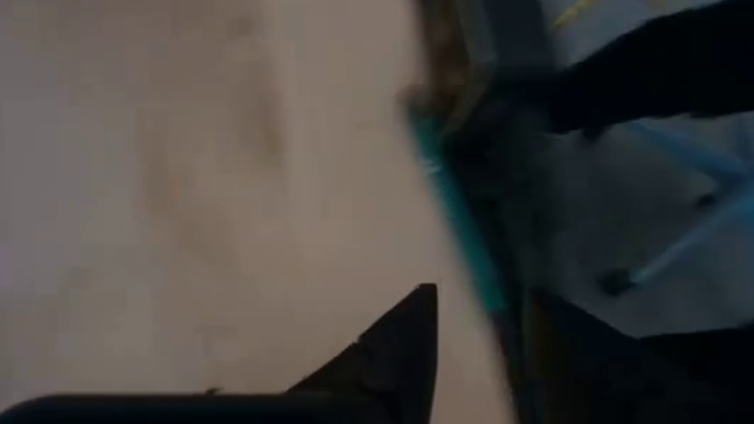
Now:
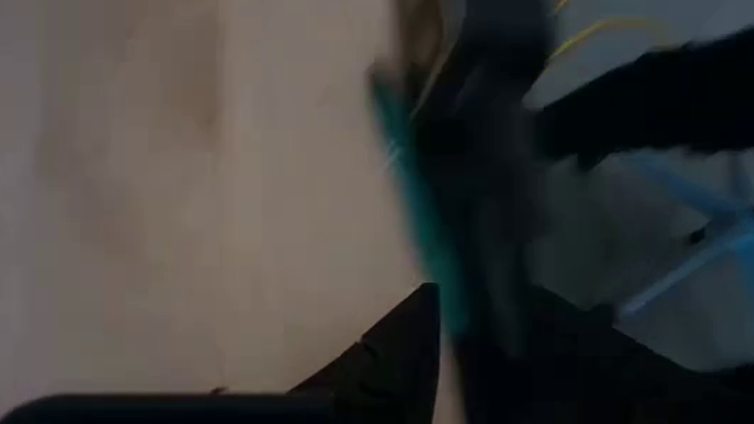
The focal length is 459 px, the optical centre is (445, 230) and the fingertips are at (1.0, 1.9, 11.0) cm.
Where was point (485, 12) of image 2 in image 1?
[509, 53]
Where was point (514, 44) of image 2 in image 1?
[533, 79]
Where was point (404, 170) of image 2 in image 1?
[438, 181]
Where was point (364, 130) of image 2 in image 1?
[399, 149]
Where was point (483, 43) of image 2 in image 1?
[509, 79]
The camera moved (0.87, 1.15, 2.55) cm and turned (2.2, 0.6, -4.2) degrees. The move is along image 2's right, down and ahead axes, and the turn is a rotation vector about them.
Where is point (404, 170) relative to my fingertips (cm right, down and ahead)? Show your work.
Match in image 1: (438, 181)
Lens distortion: small
Corrected for the turn = (438, 181) rotated by (-2.2, -0.6, 4.2) degrees = (436, 198)
Shift in x = 436 - 404 = 32 px
Pixels from centre = 436 - 445 = -9 px
Depth = (focal length * move right - pixels from centre * move ahead) / shift = (459 * 0.87 - (-9) * 2.55) / 32 = (399.33 - (-22.95)) / 32 = 422.28 / 32 = 13.2 cm
Right of the camera = (x - centre x) * depth / focal length = (404 - 445) * 13.2 / 459 = -1.2 cm
Down from the camera = (y - centre y) * depth / focal length = (170 - 230) * 13.2 / 459 = -1.7 cm
From the fingertips = (right, down, depth) - fingertips = (-1.2, -1.7, 13.2) - (1.0, 1.9, 11.0) = (-2.2, -3.6, 2.2) cm
Would the fingertips close on that exact spot? no
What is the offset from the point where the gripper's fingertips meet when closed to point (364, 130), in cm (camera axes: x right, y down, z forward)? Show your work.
Match in image 1: (399, 149)
Lens distortion: small
Corrected for the turn = (399, 149) rotated by (-2.2, -0.6, 4.2) degrees = (400, 164)
Shift in x = 400 - 364 = 36 px
Pixels from centre = 400 - 445 = -45 px
Depth = (focal length * move right - pixels from centre * move ahead) / shift = (459 * 0.87 - (-45) * 2.55) / 36 = (399.33 - (-114.75)) / 36 = 514.08 / 36 = 14.3 cm
Right of the camera = (x - centre x) * depth / focal length = (364 - 445) * 14.3 / 459 = -2.5 cm
Down from the camera = (y - centre y) * depth / focal length = (130 - 230) * 14.3 / 459 = -3.1 cm
From the fingertips = (right, down, depth) - fingertips = (-2.5, -3.1, 14.3) - (1.0, 1.9, 11.0) = (-3.5, -5.0, 3.3) cm
Would the fingertips close on that exact spot? no
